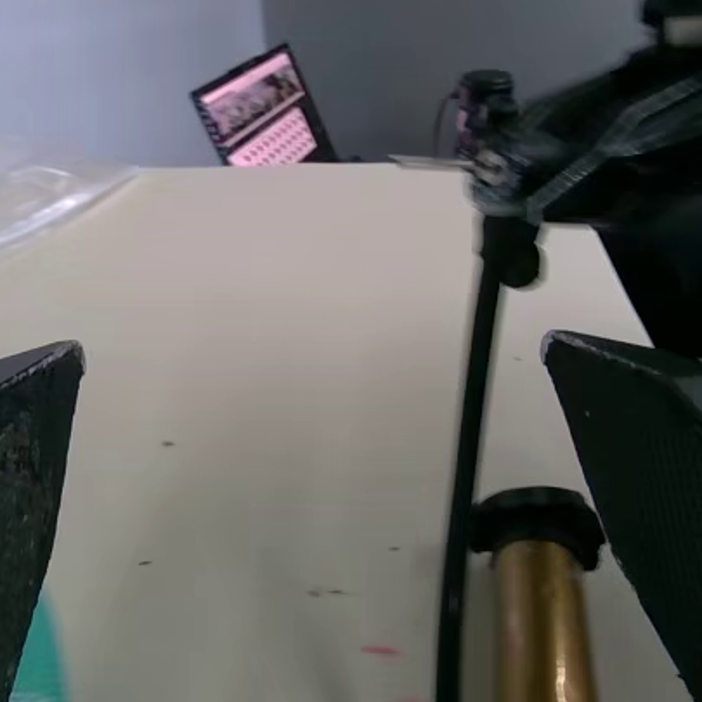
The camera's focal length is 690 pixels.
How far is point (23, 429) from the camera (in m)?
0.08
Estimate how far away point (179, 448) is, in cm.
31.7
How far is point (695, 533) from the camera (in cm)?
6.9
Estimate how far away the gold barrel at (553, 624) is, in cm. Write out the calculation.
Actual size ≈ 2.4 cm
Edge pixels: (500, 627), (585, 623)
Size in the image = √((585 − 500)² + (627 − 623)²) = 85 px
Distance from the camera = focal length × actual size / size in the image = 690 × 2.4 / 85 = 19.5 cm
